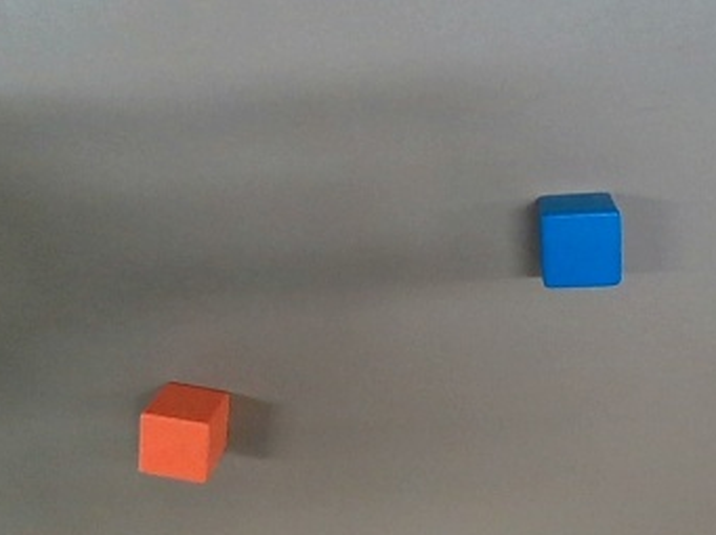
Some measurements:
Question: Can you measure the blue block at (578, 223) to the orange-red cube at (181, 433)?
Answer: 31.2 centimeters

Question: Please report the distance between the lens and the blue block at (578, 223).
Answer: 50.7 centimeters

Question: please estimate depth for the orange-red cube at (181, 433)
Answer: 57.0 centimeters

Question: Would a 3 centimeters slot accommodate the orange-red cube at (181, 433) widthwise?
Answer: No

